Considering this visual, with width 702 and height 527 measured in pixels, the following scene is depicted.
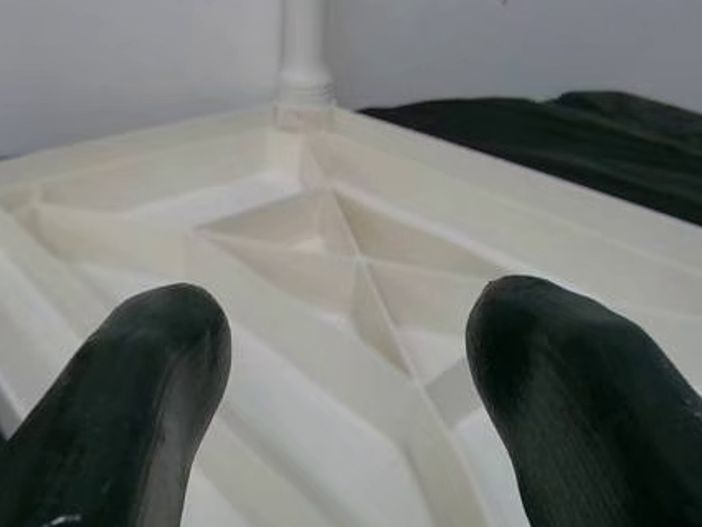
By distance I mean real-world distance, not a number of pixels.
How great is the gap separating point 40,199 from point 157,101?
117 millimetres

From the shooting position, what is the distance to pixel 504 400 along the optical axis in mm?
93

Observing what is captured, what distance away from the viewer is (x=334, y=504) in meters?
0.246

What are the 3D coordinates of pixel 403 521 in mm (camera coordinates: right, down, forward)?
(18, 92, 242)

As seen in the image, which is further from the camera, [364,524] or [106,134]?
[106,134]

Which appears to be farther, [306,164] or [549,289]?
[306,164]

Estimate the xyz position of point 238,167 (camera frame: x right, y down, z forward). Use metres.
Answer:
(-0.094, -0.080, 0.555)

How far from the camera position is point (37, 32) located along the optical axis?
0.452 meters

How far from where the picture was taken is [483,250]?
1.321ft

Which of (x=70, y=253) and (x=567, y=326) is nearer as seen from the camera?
(x=567, y=326)

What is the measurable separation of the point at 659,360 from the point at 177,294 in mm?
60

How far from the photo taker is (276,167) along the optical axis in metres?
0.566

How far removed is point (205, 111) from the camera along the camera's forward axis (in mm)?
535

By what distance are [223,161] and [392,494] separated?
1.191 feet

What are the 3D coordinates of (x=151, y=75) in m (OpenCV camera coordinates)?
(-0.153, -0.144, 0.505)

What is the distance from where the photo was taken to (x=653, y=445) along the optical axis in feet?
0.215

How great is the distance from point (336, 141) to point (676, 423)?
1.695ft

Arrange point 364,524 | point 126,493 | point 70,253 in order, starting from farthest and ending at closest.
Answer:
point 70,253 > point 364,524 > point 126,493

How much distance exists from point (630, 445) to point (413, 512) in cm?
19.3

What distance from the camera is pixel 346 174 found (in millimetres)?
545

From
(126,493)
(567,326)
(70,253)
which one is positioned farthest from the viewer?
(70,253)

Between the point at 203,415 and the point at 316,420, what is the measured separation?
203mm

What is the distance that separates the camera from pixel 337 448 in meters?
0.272
